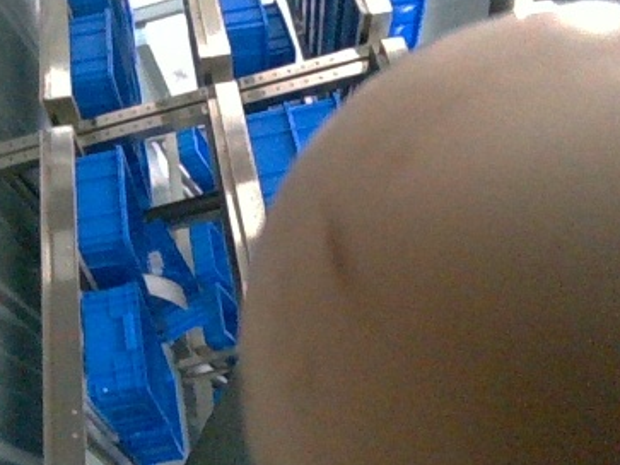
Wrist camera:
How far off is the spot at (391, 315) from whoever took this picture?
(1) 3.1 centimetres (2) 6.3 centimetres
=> 2
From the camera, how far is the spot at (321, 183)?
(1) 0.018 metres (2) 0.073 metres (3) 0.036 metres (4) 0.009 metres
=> 2
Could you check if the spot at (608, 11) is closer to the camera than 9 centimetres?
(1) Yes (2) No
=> 1
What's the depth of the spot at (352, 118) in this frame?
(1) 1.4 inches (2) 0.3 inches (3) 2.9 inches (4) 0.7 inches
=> 3
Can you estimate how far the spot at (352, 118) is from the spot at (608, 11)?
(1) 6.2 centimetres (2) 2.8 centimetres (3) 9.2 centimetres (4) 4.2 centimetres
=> 2
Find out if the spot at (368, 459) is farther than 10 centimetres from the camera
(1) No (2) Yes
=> 1
